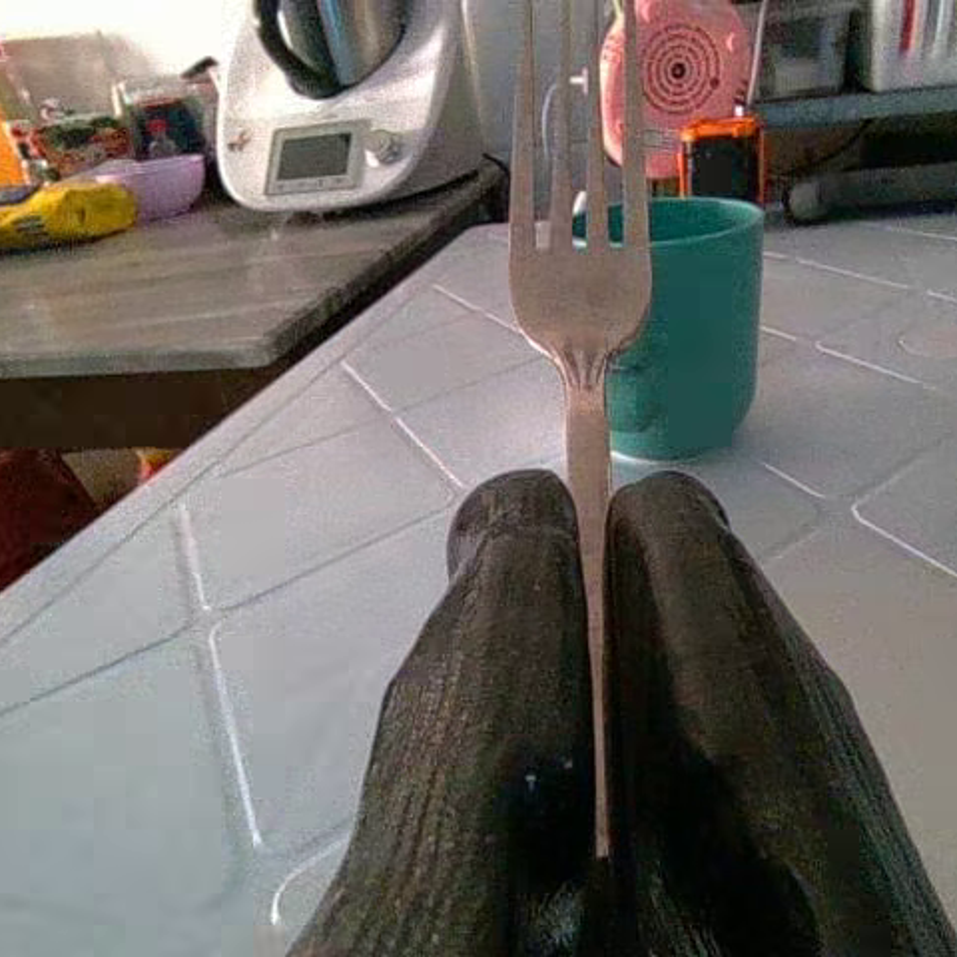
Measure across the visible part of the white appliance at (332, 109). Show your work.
Physical size: about 28.3 cm
Opposite edges: (219, 125), (468, 92)
Size in pixels = sqrt((468 - 219)^2 + (125 - 92)^2) = 251 px
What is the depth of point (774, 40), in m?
0.681
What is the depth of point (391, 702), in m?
0.066
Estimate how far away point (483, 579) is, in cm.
7.4
